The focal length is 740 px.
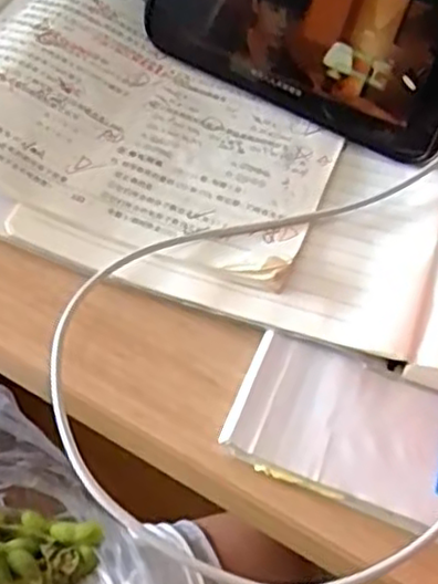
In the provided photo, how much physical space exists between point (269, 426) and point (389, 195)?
124mm

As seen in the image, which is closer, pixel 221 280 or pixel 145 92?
pixel 221 280

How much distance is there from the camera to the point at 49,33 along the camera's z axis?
37.6 centimetres

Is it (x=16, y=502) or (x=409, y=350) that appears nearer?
(x=409, y=350)

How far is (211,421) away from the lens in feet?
0.97

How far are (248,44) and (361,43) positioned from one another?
0.06 metres

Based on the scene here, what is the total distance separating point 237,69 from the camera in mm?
369

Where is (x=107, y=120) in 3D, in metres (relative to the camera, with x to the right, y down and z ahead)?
(-0.055, -0.084, 0.361)

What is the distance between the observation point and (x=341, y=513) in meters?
0.28

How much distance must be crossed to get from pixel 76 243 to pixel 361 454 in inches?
5.85

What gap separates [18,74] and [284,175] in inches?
5.48

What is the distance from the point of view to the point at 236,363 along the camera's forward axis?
1.008 ft

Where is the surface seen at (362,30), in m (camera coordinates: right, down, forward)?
(0.066, -0.121, 0.333)

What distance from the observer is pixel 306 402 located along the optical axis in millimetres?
293

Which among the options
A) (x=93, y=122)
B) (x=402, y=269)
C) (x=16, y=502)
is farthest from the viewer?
(x=16, y=502)

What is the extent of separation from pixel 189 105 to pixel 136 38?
5.3cm

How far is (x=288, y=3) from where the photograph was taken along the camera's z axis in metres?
0.34

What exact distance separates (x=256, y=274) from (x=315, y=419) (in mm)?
65

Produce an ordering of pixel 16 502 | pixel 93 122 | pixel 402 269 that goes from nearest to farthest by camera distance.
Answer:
pixel 402 269
pixel 93 122
pixel 16 502

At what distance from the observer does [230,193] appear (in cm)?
34.4

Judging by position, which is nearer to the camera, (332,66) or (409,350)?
(409,350)

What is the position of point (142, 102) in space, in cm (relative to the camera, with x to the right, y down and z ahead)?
(-3.9, -9.6, 37.3)

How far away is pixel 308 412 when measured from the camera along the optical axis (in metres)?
0.29
